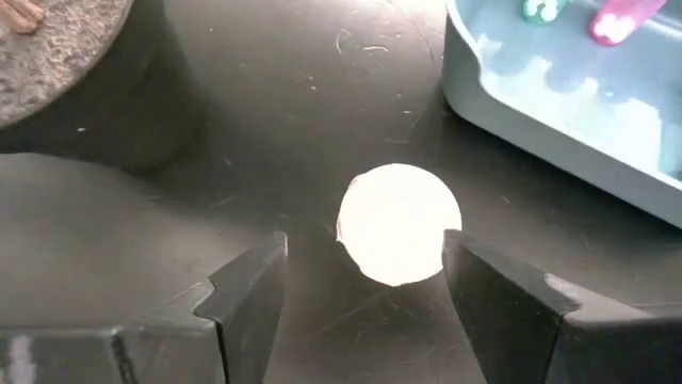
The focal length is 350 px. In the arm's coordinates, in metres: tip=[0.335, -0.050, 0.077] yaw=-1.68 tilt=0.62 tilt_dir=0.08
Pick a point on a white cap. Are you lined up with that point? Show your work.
White cap: pixel (398, 223)
Spot straight below the gripper: (374, 254)
Gap right in the image ≈ 0.010 m
Gap up in the image ≈ 0.012 m
Image right, in the arm's axes = (cos(yaw), sin(yaw)) = (cos(-1.68), sin(-1.68)) = (-0.109, -0.994)
Image up, in the arm's axes = (-sin(yaw), cos(yaw)) = (0.994, -0.109)
Move = gap right × image right + gap up × image up = 0.010 × (-0.109, -0.994) + 0.012 × (0.994, -0.109) = (0.011, -0.011) m
Goal = tip + move = (0.335, -0.050) + (0.011, -0.011) = (0.346, -0.061) m
Length of the move = √(0.011² + (-0.011)²) = 0.016 m
Lined up (within 0.02 m)? 0.016 < 0.02, so yes
